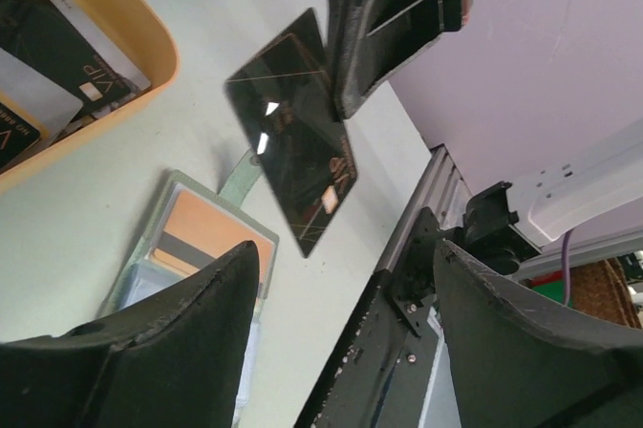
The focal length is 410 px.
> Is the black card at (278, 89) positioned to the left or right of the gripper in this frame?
Left.
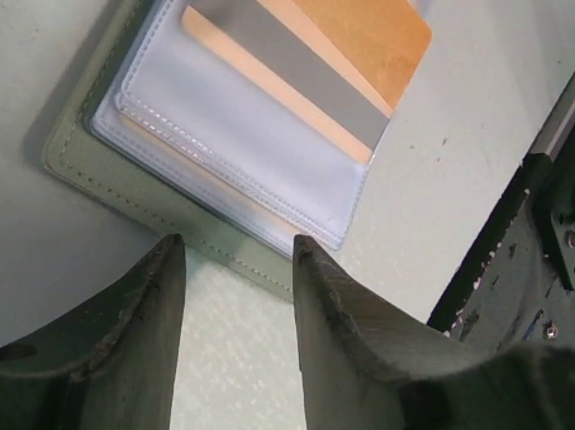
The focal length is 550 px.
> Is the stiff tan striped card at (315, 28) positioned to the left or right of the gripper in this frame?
Right.
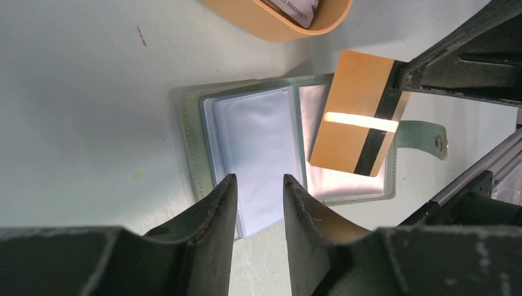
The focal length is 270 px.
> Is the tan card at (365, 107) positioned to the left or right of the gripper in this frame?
Right.
